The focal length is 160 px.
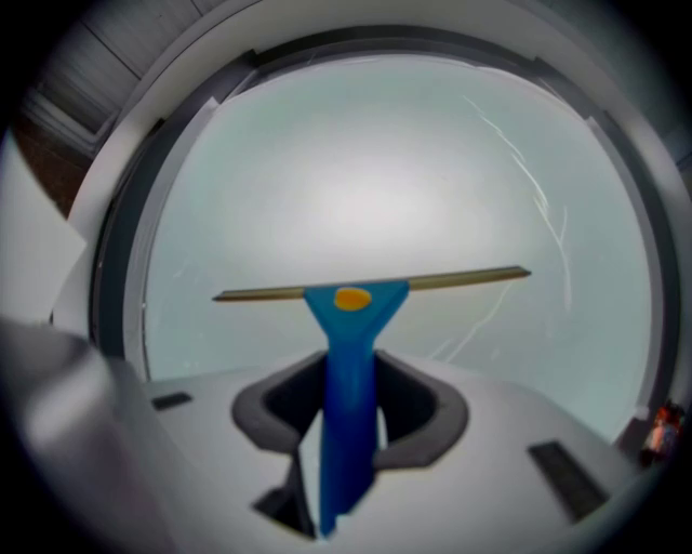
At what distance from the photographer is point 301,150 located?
8.73 inches

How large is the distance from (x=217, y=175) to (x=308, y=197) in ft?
0.730

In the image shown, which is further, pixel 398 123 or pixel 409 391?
pixel 398 123

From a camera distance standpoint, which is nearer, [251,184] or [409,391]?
[409,391]

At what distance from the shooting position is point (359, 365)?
9.1cm

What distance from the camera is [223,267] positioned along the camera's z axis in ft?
0.748

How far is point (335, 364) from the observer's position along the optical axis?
9.2 cm

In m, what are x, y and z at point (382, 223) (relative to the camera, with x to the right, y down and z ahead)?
(0.043, -0.064, 0.207)

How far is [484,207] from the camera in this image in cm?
19.0

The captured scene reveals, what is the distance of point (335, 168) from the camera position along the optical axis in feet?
0.706

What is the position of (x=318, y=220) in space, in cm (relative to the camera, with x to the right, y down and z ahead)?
(-4.2, -7.2, 21.6)

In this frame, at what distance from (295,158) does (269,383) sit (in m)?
0.287

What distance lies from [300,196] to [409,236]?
0.164 m

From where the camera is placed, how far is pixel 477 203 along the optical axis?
7.54 inches

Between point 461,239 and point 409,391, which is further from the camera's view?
point 461,239

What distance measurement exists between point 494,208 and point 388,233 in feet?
0.575

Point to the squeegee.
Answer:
(351, 324)

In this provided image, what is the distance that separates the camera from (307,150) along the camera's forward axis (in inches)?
8.68
